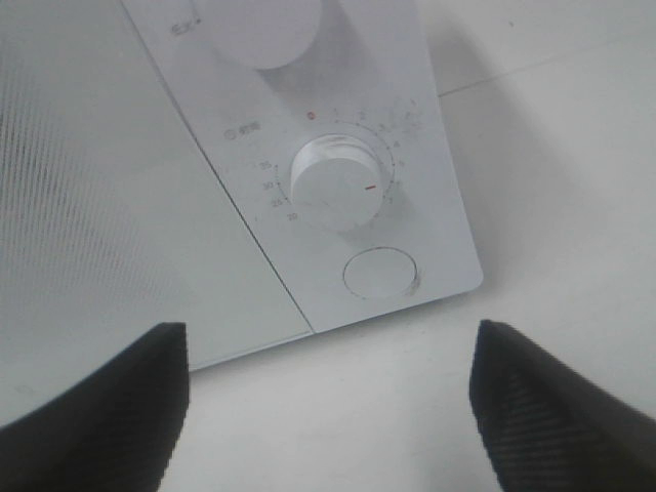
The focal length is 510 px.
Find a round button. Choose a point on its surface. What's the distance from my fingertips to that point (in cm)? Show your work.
Where the fingertips would meet: pixel (328, 360), depth ≈ 12.0 cm
Round button: pixel (381, 272), depth ≈ 24.8 cm
Forward = object depth - fingertip depth = 24.8 - 12.0 = 12.8 cm
Right of the fingertips ≈ 2.6 cm
Down from the fingertips ≈ -0.9 cm
Total distance = √(forward² + right² + down²) = √(12.8² + 2.6² + (-0.9)²) = 13.1 cm
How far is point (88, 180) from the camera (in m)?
0.214
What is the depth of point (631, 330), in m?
0.229
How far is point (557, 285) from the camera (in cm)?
26.3
